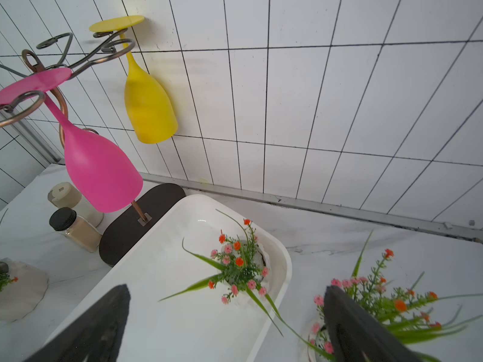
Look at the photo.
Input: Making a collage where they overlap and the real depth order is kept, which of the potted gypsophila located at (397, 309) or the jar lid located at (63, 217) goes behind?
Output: the jar lid
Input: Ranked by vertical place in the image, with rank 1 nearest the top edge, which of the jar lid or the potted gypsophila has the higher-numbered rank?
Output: the potted gypsophila
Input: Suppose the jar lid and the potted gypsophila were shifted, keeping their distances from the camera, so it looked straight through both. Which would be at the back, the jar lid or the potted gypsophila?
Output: the jar lid
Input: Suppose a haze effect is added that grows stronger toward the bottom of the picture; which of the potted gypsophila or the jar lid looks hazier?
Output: the potted gypsophila
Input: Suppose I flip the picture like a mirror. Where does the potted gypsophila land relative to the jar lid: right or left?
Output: left
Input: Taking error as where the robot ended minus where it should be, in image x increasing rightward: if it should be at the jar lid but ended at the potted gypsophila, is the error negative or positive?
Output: positive
